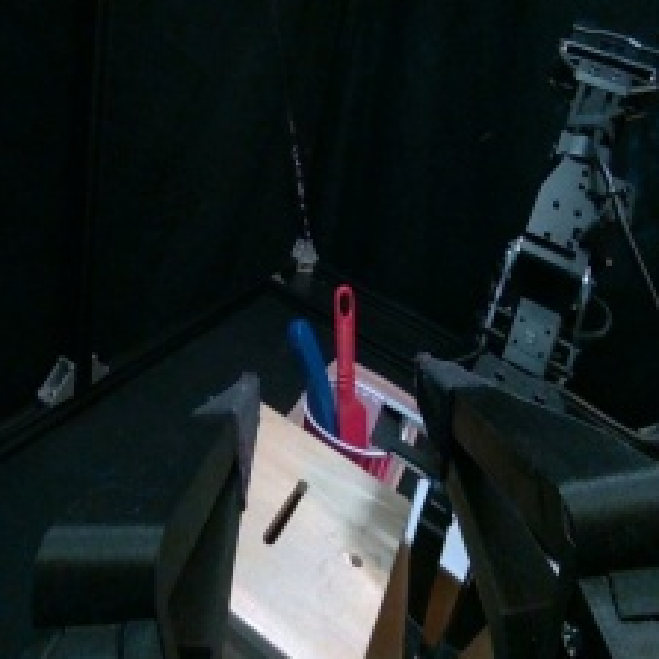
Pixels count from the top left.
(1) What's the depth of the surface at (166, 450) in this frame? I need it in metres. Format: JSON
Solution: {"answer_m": 0.097}
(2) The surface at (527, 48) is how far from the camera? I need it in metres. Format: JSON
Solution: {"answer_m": 0.750}
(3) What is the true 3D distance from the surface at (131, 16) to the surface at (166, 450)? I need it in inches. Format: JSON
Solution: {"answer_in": 17.8}
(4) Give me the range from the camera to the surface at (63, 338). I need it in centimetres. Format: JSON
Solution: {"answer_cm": 46.5}
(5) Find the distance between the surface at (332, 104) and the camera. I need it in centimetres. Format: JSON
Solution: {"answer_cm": 85.5}
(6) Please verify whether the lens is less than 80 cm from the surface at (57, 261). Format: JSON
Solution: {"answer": true}
